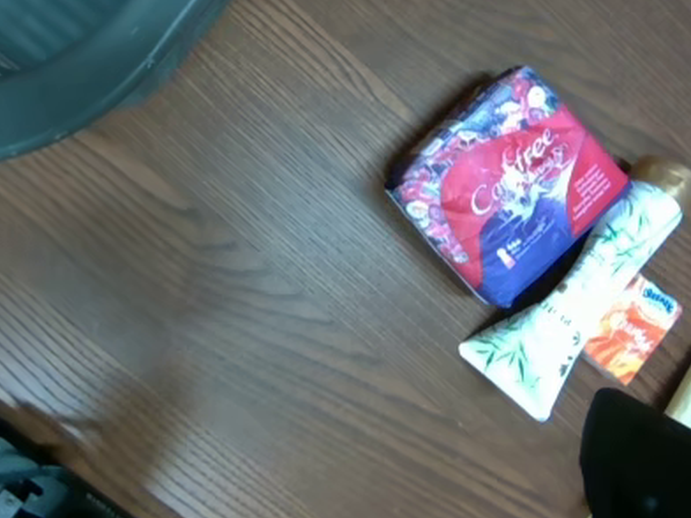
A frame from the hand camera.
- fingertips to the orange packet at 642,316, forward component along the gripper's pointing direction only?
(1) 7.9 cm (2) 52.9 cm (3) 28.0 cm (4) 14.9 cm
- 3
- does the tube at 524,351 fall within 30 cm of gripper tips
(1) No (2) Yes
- 1
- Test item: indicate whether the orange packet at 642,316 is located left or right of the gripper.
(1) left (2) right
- 2
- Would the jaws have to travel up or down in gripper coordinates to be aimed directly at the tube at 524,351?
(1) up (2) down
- 2
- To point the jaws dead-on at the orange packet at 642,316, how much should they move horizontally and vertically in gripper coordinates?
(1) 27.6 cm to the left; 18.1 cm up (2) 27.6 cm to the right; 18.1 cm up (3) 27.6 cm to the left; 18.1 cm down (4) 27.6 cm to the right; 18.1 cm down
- 4
